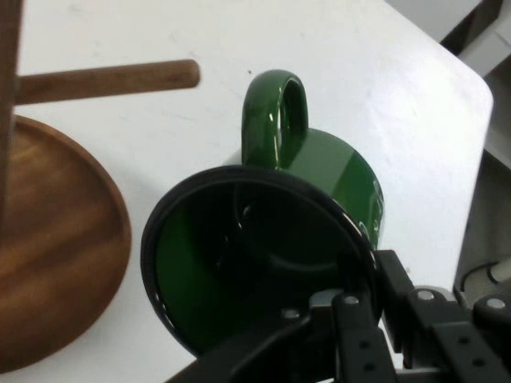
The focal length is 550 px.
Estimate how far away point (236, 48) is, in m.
0.437
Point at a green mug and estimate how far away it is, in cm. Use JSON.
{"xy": [260, 264], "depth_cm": 24.1}
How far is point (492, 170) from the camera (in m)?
1.629
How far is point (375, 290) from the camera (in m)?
0.177
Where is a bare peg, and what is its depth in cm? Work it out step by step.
Pixel: (104, 79)
Edges: (17, 90), (200, 72)
Size in the image = sqrt((200 - 17)^2 + (90 - 72)^2) = 184 px
True size: about 5.9 cm
Depth = focal length * true size / size in the image = 550 * 5.9 / 184 = 17.6 cm
